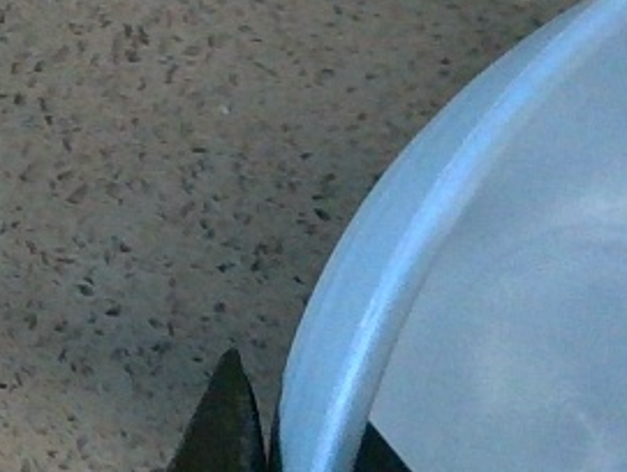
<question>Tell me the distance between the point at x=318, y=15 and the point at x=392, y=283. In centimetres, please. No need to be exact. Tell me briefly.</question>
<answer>About 10cm apart.</answer>
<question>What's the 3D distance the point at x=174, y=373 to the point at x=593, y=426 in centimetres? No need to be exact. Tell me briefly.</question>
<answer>It's about 6cm.</answer>
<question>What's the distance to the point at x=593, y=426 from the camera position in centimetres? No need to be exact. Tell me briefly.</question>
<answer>Somewhere near 15cm.</answer>
